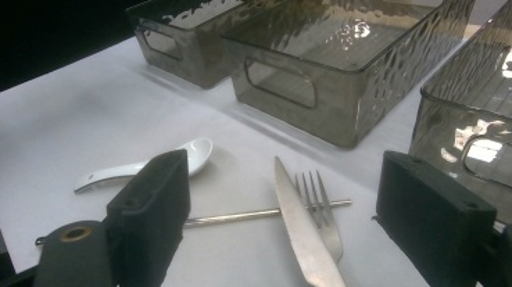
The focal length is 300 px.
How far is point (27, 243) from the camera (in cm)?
23.8
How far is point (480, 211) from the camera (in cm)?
6.6
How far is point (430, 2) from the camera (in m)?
0.382
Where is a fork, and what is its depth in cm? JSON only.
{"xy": [318, 207], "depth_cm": 22.3}
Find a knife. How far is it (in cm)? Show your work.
Position in the image: (317, 262)
Edges: (293, 248), (320, 234)
Size in pixels = √((320 − 293)² + (248 − 234)²) = 30 px
True size ≈ 1.9 cm
Distance = focal length × true size ÷ size in pixels = 300 × 1.9 ÷ 30 = 19.0 cm
